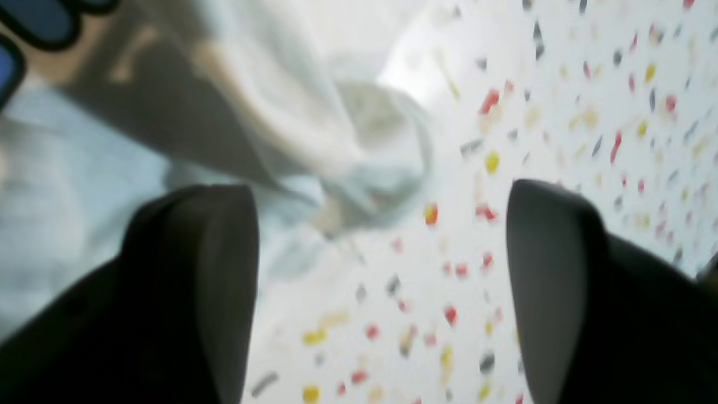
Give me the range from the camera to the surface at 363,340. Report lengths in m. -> 0.283 m.
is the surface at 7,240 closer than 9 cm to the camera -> No.
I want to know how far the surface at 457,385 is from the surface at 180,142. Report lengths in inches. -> 9.0 in.
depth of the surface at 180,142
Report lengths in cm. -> 20.3 cm.
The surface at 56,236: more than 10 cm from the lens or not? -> Yes.
